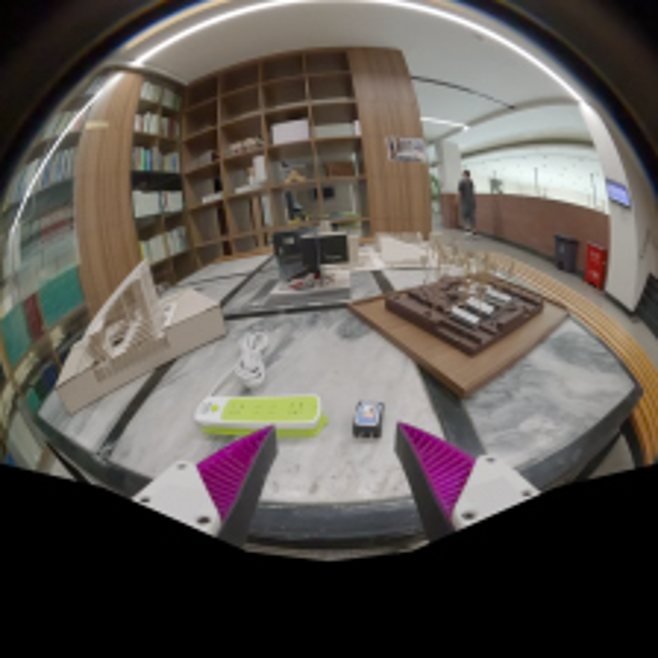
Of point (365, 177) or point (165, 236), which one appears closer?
point (165, 236)

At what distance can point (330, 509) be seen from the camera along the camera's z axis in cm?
23.1

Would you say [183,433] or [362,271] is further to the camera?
[362,271]

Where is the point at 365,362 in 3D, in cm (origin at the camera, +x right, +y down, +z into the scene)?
(6.9, 6.5, 48.4)

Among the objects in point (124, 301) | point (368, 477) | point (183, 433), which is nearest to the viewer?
point (368, 477)

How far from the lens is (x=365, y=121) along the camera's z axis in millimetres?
2207

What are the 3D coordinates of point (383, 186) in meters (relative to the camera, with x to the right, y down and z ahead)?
(0.607, -1.602, 2.543)

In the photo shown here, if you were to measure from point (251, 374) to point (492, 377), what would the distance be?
0.43 m

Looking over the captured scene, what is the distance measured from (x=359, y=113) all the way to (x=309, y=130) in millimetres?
676

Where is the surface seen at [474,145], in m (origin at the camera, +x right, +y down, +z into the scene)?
(4.238, -5.358, 5.062)

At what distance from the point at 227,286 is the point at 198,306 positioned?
546 mm

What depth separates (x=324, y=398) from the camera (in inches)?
16.07

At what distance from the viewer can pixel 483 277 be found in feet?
2.09

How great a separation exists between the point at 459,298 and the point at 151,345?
0.79m

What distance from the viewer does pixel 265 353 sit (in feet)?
1.81

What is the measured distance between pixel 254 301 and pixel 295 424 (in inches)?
24.66

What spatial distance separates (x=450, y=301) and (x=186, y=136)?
12.304 feet

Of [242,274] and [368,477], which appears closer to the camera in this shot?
[368,477]

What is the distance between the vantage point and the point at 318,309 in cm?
74.3

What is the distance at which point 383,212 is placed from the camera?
105.20 inches

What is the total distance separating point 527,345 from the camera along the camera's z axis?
0.43m

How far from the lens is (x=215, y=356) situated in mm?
563

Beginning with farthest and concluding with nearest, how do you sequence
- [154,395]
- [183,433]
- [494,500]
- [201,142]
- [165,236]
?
[201,142] → [165,236] → [154,395] → [183,433] → [494,500]
